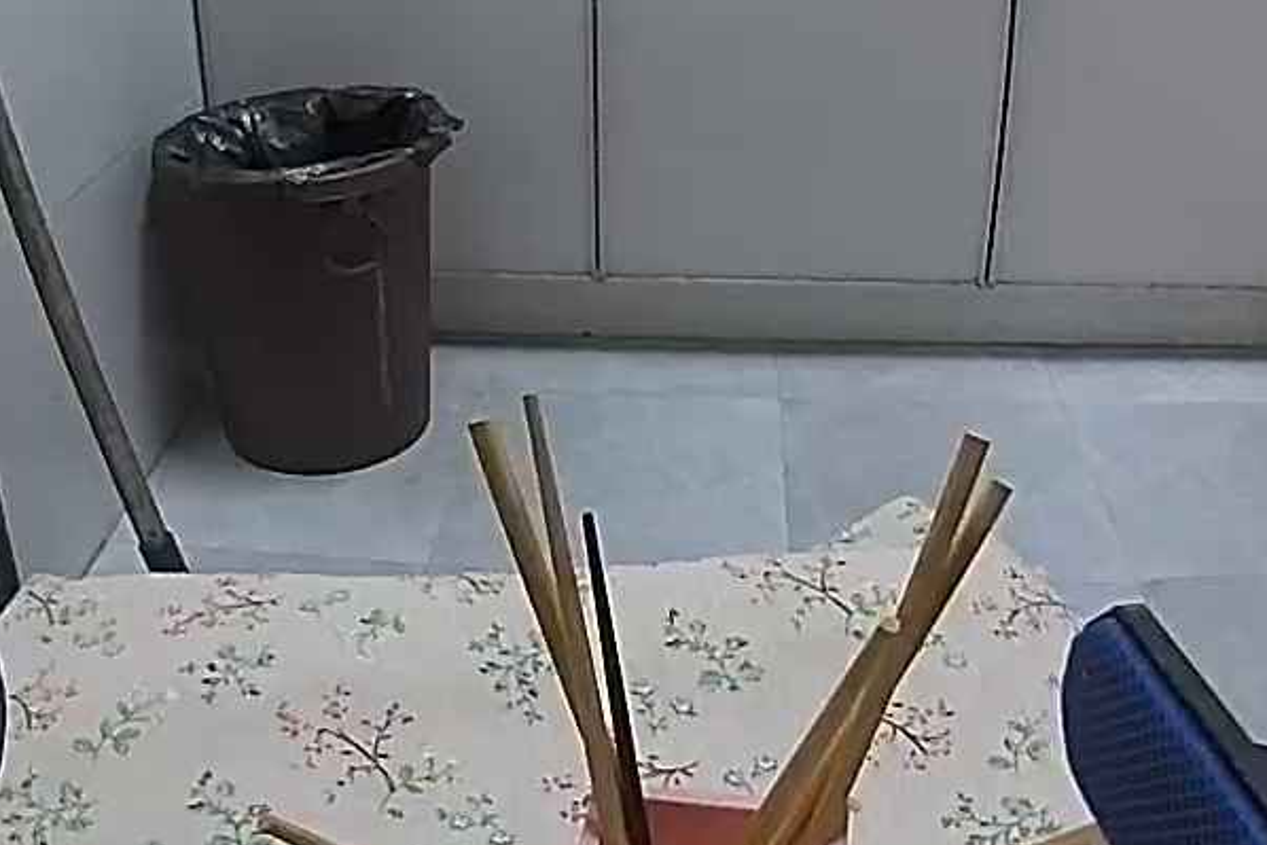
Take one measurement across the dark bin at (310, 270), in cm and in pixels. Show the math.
Physical size ~ 36.9 cm
Opposite edges: (286, 475), (309, 88)
Apparent size = sqrt((309 - 286)**2 + (475 - 88)**2) = 388 px
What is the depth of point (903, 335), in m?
1.339
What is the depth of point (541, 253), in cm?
134.4
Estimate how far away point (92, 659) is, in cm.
56.0
